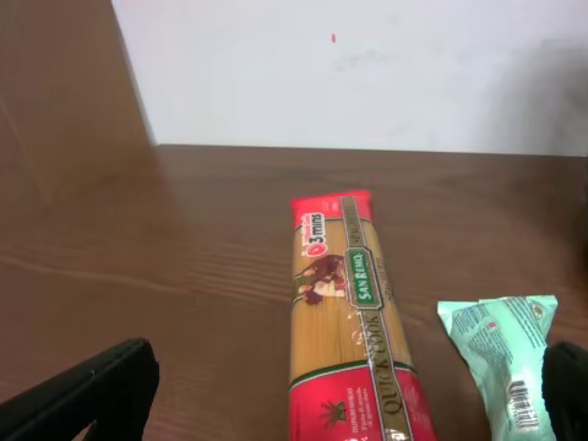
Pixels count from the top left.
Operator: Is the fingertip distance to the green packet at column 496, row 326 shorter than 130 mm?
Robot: no
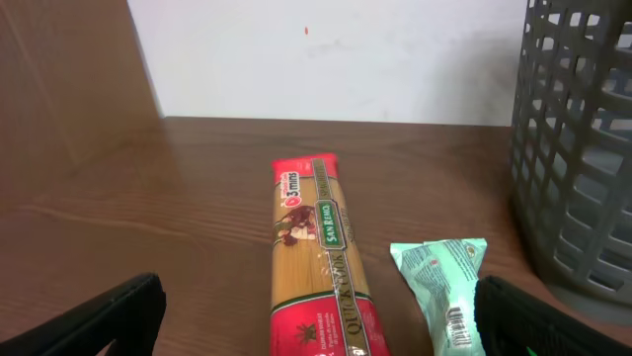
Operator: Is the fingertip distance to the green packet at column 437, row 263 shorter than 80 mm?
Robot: no
